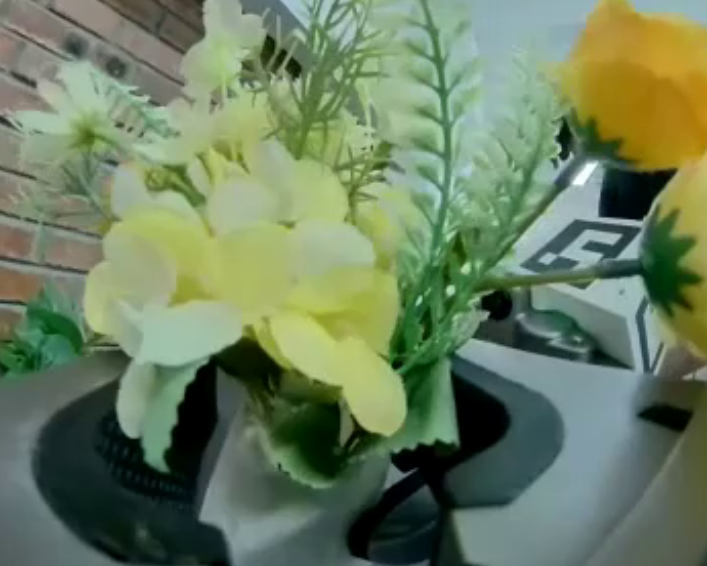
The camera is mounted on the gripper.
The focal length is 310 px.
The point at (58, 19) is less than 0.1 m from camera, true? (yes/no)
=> No
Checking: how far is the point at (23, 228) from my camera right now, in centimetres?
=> 27.7 cm
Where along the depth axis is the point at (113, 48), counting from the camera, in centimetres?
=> 28.8 cm
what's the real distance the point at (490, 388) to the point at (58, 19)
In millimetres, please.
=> 584 mm
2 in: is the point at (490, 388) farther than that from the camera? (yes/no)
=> Yes
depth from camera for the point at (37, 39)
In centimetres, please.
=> 19.4 cm
